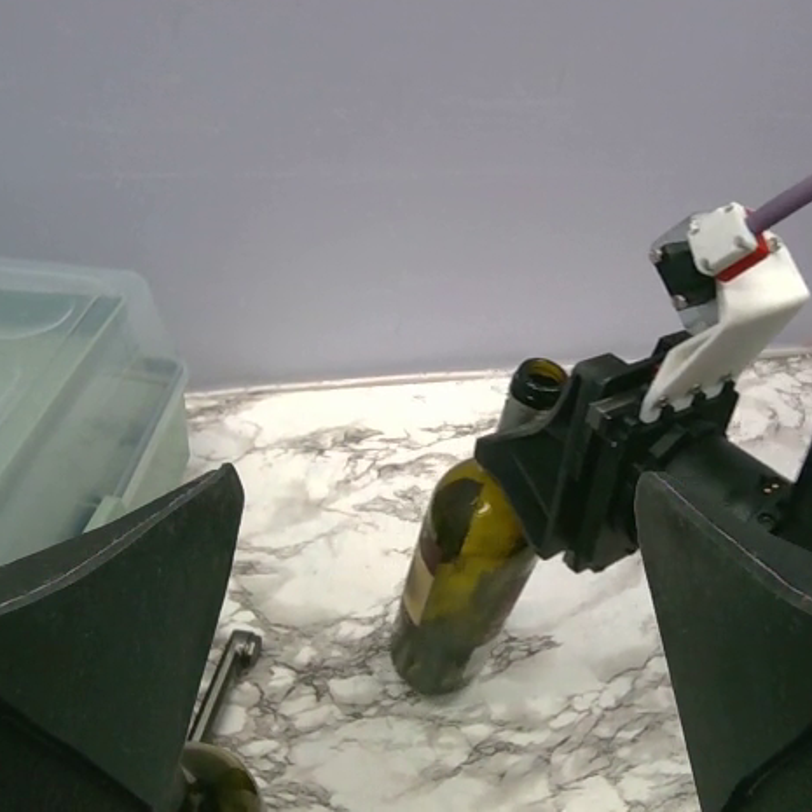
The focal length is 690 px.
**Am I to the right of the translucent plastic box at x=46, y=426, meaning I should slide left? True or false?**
True

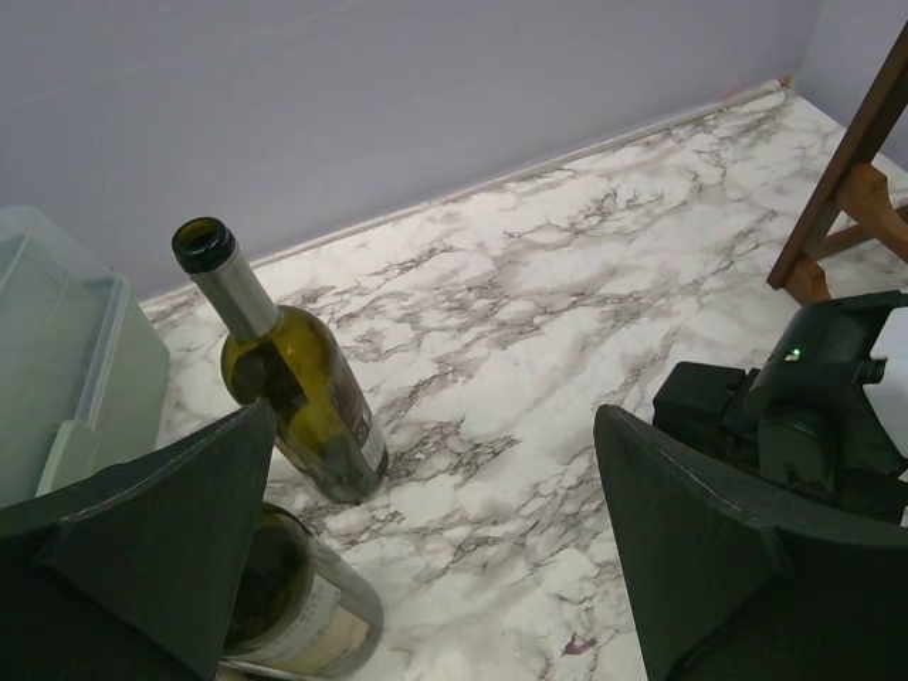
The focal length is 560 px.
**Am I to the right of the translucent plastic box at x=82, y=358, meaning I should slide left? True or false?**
True

